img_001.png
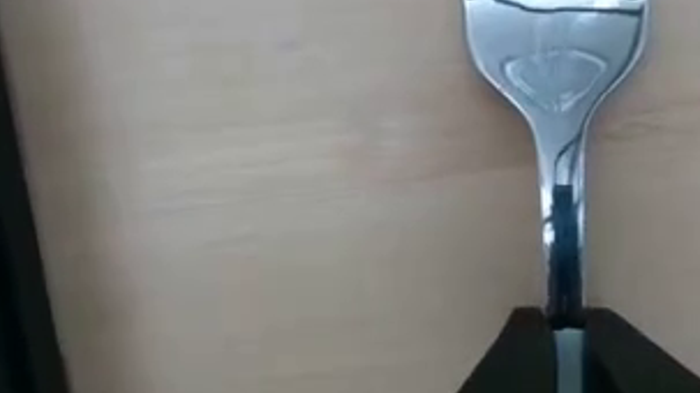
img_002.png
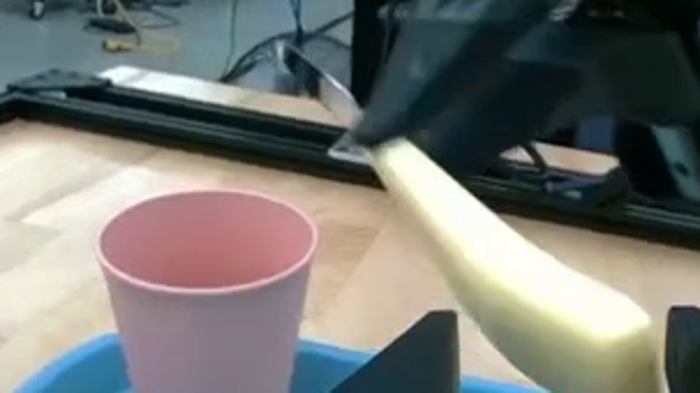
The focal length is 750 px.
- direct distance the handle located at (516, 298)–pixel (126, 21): 448.2 cm
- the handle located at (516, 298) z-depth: 11.2 cm
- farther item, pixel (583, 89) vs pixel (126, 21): Pixel (126, 21)
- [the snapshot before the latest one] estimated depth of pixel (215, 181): 10.3 cm
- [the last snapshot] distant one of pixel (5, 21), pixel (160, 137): Pixel (5, 21)
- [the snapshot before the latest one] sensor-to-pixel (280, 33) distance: 9.8 cm
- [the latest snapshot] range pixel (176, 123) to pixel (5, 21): 385.0 cm
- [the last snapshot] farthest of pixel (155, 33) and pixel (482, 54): Pixel (155, 33)
